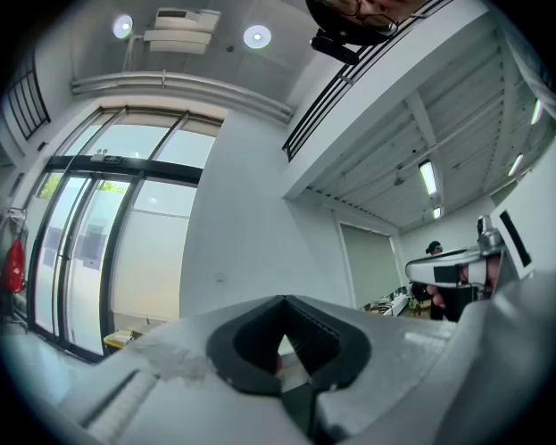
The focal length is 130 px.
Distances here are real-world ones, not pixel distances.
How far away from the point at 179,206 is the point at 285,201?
1513mm

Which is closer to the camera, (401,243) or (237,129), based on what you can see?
(237,129)

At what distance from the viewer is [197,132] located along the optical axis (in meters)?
2.301

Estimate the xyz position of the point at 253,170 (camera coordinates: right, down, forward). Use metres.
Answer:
(-0.387, -0.803, 1.993)

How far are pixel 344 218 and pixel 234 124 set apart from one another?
301.1 cm

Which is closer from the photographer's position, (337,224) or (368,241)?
(337,224)

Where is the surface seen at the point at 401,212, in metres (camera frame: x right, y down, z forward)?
(3.561, -0.320, 3.058)

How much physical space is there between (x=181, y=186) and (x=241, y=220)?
1.126m

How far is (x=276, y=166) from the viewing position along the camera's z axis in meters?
2.298

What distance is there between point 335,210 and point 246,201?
172.6 centimetres

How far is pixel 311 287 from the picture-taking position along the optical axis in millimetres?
1622

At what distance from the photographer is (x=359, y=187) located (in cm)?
219.7

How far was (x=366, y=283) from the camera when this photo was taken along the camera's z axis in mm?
2426

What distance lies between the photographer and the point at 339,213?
2607 millimetres

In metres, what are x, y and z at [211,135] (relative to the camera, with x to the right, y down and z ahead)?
(-1.424, -1.872, 2.425)

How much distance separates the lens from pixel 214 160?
1.753 m

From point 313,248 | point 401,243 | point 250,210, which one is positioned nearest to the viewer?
point 250,210

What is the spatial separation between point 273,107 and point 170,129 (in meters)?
2.287

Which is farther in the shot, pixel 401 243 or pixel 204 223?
pixel 401 243

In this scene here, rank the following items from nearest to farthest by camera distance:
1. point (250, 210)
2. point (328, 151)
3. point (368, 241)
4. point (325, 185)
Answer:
point (328, 151), point (250, 210), point (325, 185), point (368, 241)

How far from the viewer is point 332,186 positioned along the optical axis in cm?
221.8

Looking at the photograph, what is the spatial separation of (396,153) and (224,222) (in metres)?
2.554

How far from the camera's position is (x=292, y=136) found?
2.372 meters
